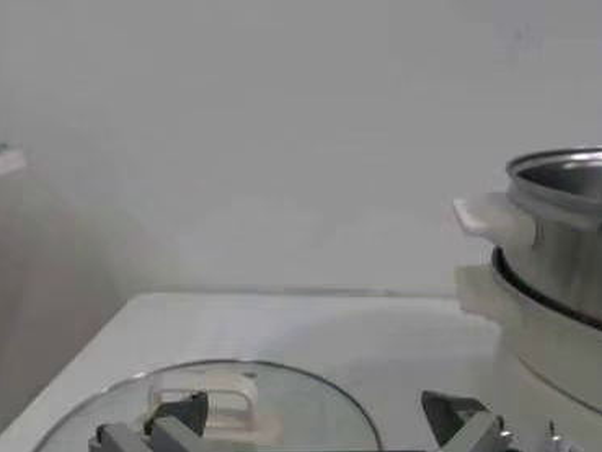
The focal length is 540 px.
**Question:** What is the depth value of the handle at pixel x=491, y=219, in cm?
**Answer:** 35.6 cm

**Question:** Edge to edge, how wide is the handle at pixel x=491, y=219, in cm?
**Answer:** 4.6 cm

